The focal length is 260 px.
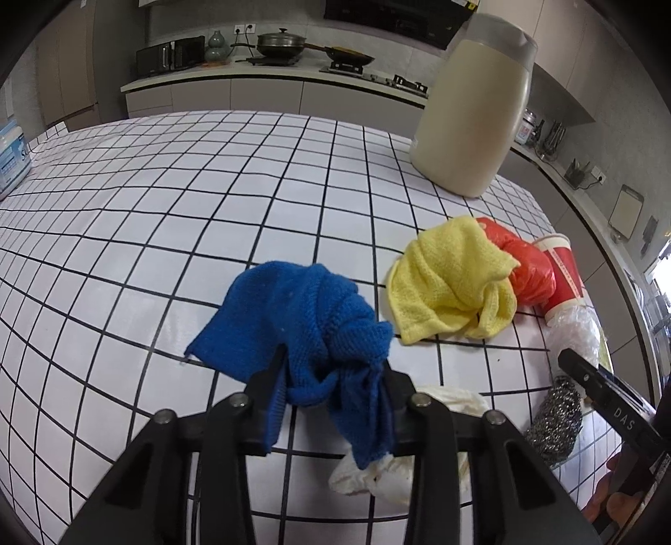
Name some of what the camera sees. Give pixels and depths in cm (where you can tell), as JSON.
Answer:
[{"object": "blue tissue box", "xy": [11, 155]}, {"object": "crumpled blue cloth", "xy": [294, 310], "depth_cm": 11.0}, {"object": "white tissue wad", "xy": [378, 478], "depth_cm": 8.5}]

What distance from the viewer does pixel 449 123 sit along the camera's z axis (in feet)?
0.758

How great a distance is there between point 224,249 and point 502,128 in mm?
323

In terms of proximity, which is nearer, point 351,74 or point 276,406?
point 276,406

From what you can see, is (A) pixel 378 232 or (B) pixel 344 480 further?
(A) pixel 378 232

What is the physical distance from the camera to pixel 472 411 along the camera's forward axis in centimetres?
10.4

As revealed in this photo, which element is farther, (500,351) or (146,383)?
(500,351)

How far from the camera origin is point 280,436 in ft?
0.369

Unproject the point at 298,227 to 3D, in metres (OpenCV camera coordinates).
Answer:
(-0.023, -0.046, 0.199)

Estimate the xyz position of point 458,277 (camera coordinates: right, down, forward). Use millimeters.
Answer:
(86, -5, 153)

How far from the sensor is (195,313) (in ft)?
0.467

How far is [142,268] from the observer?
0.152 meters

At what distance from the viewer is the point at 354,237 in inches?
8.01

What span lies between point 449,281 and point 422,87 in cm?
172.6

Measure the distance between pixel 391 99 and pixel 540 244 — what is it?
135.2cm

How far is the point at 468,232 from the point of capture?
157 millimetres

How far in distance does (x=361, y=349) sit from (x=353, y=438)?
4.0cm

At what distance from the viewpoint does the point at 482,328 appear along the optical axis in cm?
14.7
